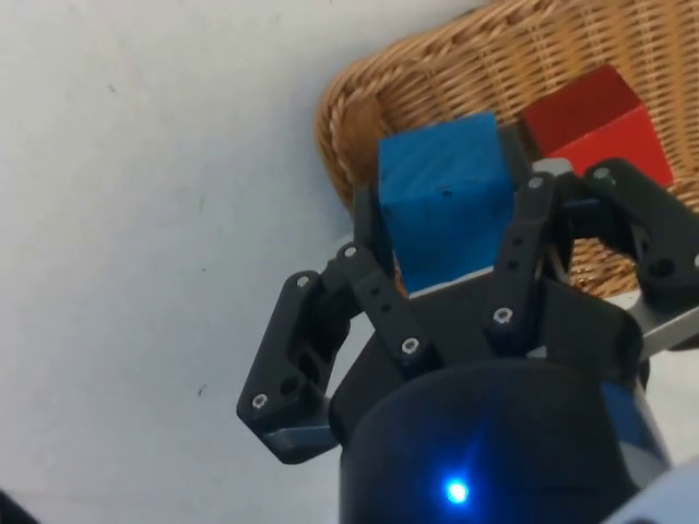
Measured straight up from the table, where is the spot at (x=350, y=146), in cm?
5.7
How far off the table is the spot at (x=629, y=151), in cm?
6.7
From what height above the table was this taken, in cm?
34.6
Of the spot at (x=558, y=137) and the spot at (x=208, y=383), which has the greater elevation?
spot at (x=558, y=137)
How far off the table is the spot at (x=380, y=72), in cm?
6.5
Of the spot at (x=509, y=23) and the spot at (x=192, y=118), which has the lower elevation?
spot at (x=192, y=118)
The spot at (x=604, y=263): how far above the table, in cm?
4.5
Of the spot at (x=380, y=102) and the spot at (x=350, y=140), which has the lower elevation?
spot at (x=380, y=102)
